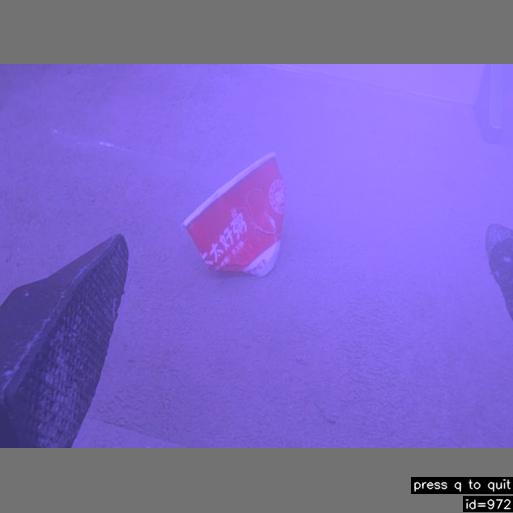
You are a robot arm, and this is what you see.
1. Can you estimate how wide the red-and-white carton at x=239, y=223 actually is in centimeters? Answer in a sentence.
Width-wise, the red-and-white carton at x=239, y=223 comes in at 13.5 cm.
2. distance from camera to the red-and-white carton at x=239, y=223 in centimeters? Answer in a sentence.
From the viewpoint of this photo, the red-and-white carton at x=239, y=223 is 57.5 cm away.
